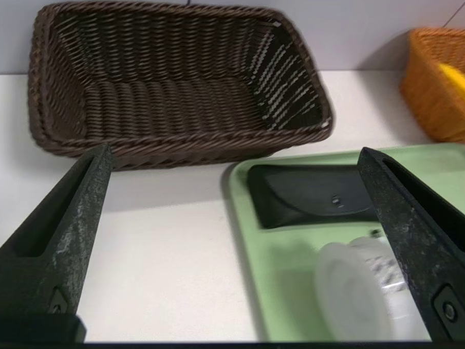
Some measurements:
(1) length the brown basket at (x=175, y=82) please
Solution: 11.6 inches.
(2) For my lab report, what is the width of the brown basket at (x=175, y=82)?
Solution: 7.4 inches.
